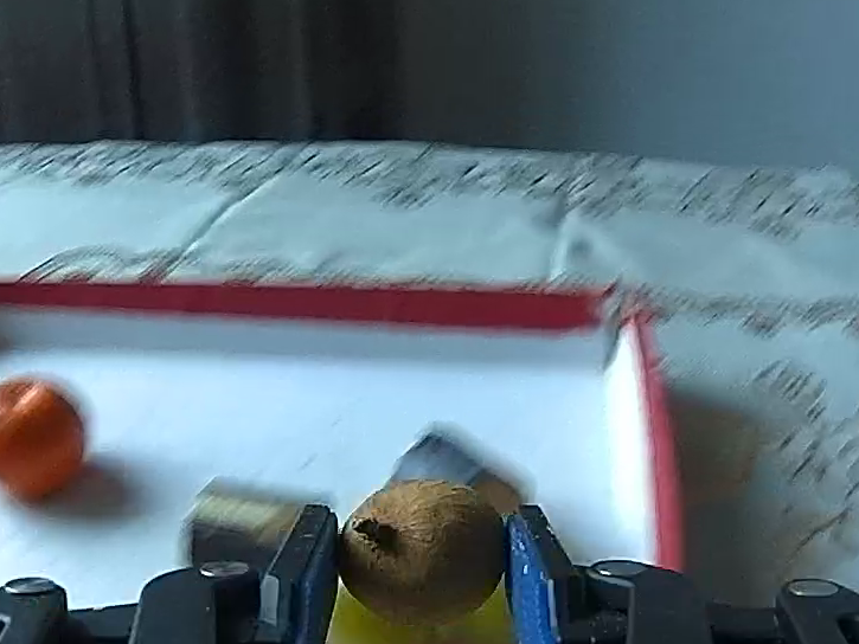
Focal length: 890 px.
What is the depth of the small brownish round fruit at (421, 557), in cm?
13.1
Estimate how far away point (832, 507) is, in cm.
27.5
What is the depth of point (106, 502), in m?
0.282
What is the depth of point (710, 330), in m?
0.395
